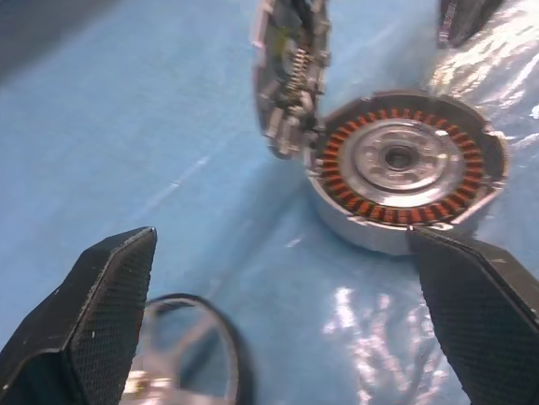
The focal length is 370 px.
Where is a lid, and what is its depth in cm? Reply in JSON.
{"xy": [292, 23], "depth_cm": 16.1}
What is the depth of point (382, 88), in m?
0.24
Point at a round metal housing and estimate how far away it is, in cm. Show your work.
Pixel: (406, 158)
Opposite edges: (317, 150), (496, 195)
Size in the image = √((496 − 317)² + (195 − 150)²) = 185 px
Actual size ≈ 8.2 cm
Depth = focal length × actual size ÷ size in the image = 370 × 8.2 ÷ 185 = 16.4 cm
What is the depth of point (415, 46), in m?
0.26
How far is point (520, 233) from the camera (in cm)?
16.8
